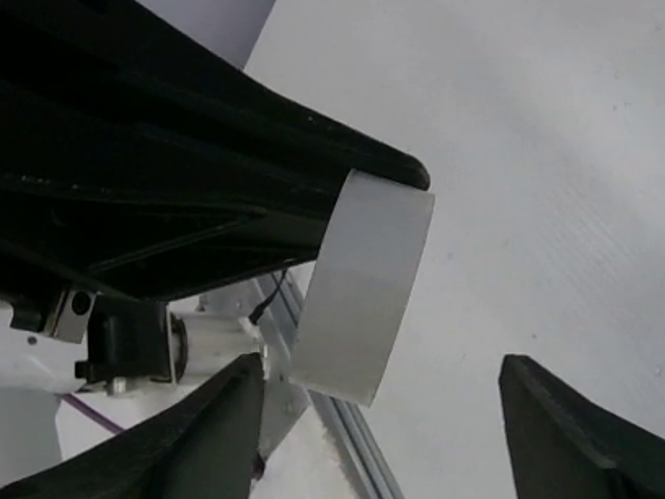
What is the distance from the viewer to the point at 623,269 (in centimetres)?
33.3

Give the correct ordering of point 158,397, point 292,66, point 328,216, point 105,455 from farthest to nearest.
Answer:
point 292,66, point 158,397, point 328,216, point 105,455

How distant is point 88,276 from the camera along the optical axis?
158 millimetres

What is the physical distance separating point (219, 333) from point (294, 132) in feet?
1.488

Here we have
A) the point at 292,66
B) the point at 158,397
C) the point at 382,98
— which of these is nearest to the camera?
the point at 382,98

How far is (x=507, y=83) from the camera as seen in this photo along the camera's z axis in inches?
16.03

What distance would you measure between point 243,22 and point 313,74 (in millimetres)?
164

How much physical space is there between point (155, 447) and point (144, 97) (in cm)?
7.5

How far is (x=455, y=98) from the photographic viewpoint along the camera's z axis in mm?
442

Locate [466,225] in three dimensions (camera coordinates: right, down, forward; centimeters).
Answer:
(9.0, -1.6, 42.5)

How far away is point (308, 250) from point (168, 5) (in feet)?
1.879

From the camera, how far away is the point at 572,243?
36.0 centimetres

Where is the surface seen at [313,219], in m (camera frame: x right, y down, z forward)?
(-0.004, -0.006, 0.139)

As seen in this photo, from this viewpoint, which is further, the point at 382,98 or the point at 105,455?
the point at 382,98

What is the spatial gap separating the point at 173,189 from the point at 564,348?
290 millimetres

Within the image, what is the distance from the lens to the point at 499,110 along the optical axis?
1.347 ft

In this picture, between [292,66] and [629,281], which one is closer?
[629,281]

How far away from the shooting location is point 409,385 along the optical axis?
1.494ft

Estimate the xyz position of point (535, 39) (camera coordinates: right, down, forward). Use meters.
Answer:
(0.126, -0.130, 0.392)

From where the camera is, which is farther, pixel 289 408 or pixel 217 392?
pixel 289 408

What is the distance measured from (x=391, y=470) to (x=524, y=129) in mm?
258

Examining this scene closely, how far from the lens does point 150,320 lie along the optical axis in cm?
51.8

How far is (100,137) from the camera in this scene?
0.414 ft
